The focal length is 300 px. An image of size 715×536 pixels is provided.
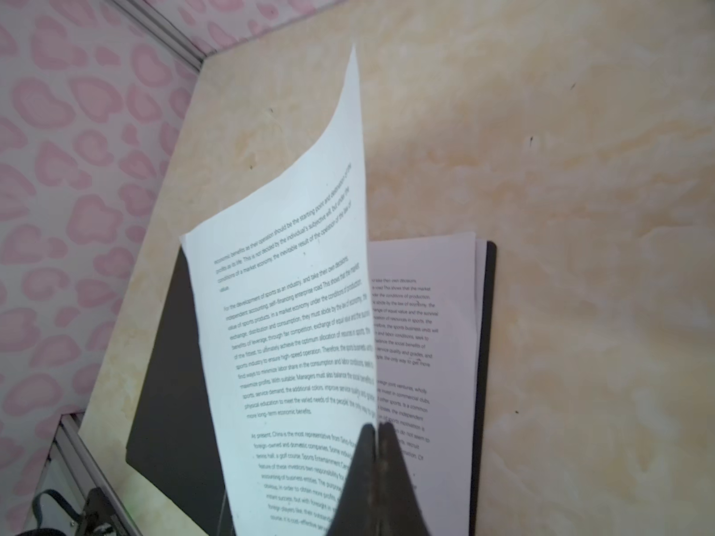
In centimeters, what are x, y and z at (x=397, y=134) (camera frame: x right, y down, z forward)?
(4.3, -13.1, 31.1)

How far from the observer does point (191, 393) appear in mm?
400

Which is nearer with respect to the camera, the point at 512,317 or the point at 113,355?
the point at 512,317

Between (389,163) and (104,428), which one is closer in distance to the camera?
(389,163)

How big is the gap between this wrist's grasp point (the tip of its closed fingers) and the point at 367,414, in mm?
44

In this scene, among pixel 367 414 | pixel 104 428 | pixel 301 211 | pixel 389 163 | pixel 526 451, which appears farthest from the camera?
pixel 104 428

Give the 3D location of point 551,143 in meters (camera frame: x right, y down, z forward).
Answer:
(0.152, -0.091, 0.225)

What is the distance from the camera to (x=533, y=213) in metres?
0.221

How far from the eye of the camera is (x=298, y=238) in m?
0.167

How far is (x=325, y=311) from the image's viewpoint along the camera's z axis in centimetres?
15.5

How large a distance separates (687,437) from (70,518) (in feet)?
2.463

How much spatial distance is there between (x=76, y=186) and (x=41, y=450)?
465mm

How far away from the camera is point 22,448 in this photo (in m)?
0.577

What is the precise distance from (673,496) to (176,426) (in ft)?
1.581

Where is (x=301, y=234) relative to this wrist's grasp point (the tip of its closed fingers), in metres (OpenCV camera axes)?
(-0.035, -0.068, 0.072)

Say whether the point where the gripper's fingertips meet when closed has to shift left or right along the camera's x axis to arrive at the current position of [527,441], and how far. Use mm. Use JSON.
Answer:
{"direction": "right", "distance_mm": 108}

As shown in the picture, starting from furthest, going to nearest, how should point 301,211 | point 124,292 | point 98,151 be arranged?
1. point 124,292
2. point 98,151
3. point 301,211

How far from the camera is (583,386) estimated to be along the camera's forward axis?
0.592 feet

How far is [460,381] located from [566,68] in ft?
0.812

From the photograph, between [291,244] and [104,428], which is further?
[104,428]

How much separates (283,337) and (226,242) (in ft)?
0.256

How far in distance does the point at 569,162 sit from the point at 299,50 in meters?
0.408

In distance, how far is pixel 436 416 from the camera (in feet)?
0.731

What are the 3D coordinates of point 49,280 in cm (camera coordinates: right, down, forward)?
(-55.0, 2.0, 57.2)

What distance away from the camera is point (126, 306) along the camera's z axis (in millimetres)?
571

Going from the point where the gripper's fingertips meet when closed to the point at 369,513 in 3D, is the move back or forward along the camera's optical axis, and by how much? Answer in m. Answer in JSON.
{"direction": "back", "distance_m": 0.033}

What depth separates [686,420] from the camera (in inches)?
6.00
